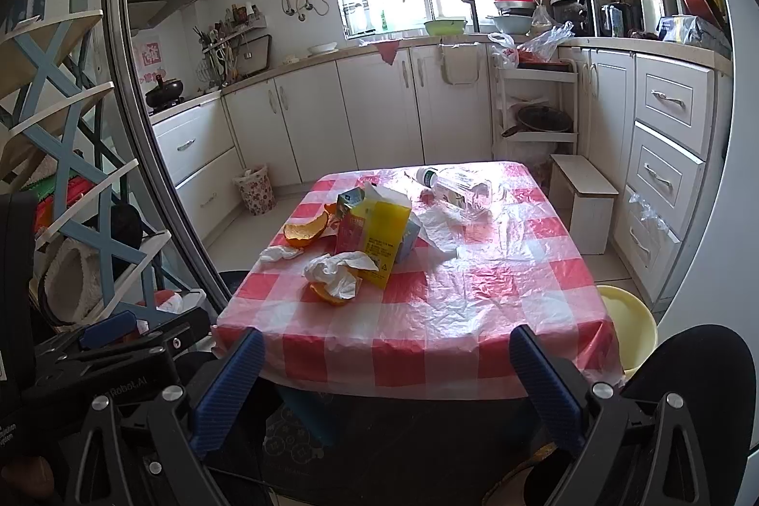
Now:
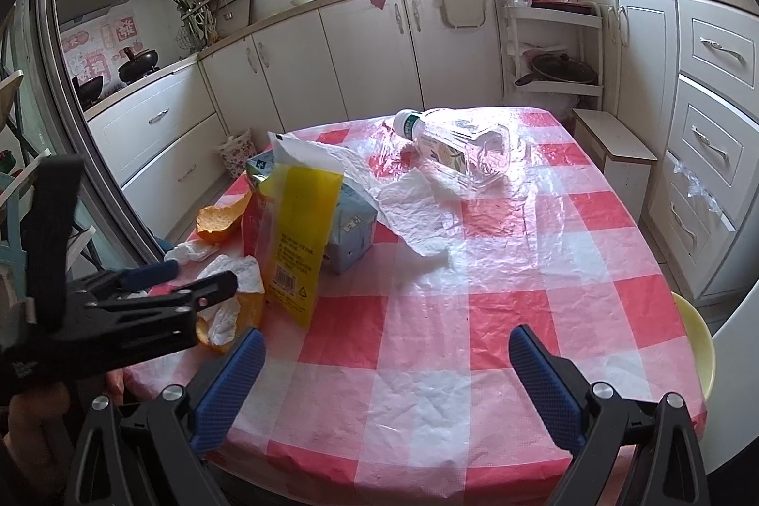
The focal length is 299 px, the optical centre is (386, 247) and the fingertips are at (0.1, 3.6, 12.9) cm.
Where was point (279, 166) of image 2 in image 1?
[367, 200]
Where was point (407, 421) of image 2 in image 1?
[446, 321]
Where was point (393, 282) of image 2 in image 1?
[428, 265]
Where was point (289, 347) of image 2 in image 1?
[374, 298]
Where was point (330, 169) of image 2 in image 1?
[403, 205]
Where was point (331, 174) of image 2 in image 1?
[403, 207]
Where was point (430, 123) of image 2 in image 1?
[443, 177]
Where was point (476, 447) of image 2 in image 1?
[481, 327]
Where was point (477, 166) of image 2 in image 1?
[472, 204]
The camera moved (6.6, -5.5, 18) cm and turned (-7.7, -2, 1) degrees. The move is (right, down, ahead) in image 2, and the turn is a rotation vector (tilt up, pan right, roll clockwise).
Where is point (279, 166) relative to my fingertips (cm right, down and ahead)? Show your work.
In image 1: (367, 200)
Lens distortion: too large to triangulate
Depth ≈ 20.9 cm
Right of the camera ≈ -8.1 cm
Down from the camera ≈ -6.0 cm
Offset = (right, down, depth) − fingertips = (-8.1, -6.0, 20.9) − (0.1, 3.6, 12.9) = (-8.2, -9.6, 8.0) cm
Is that point where the fingertips would close? no
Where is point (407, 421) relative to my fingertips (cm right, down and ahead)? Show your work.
In image 1: (446, 321)
Lens distortion: too large to triangulate
Depth ≈ 13.7 cm
Right of the camera ≈ 1.1 cm
Down from the camera ≈ 9.2 cm
Offset = (right, down, depth) − fingertips = (1.1, 9.2, 13.7) − (0.1, 3.6, 12.9) = (1.0, 5.6, 0.8) cm
Is that point where the fingertips would close? no
